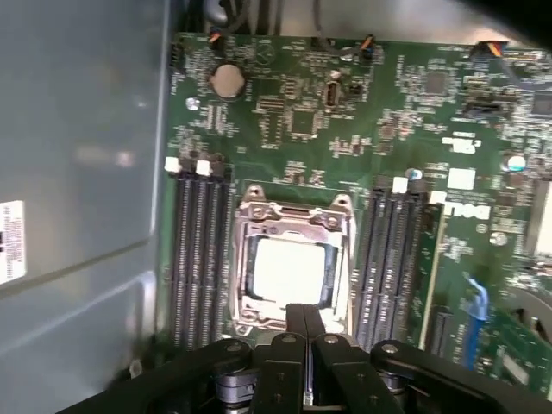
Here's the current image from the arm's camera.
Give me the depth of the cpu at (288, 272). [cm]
21.2 centimetres, roughly.

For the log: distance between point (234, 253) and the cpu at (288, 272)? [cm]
Roughly 3.7 centimetres.

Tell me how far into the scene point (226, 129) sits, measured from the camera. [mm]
Roughly 216 millimetres.

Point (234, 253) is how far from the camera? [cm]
Point (234, 253) sits about 22.0 centimetres away.

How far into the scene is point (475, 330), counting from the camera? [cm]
It's roughly 19.7 centimetres from the lens.

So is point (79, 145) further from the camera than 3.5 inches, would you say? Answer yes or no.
yes

